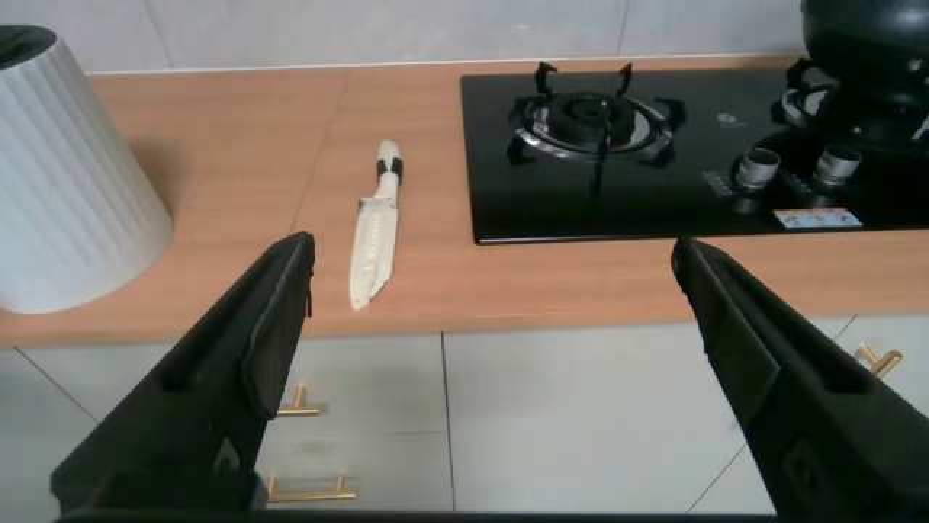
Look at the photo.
1. Report the depth value at the holder.
[A] 0.17 m [B] 0.36 m
B
2. Ignore everything else; how wide is the knife?
[A] 0.04 m [B] 0.07 m
A
3. Can you tell how far the knife is from the camera?
[A] 0.31 m [B] 0.47 m
B
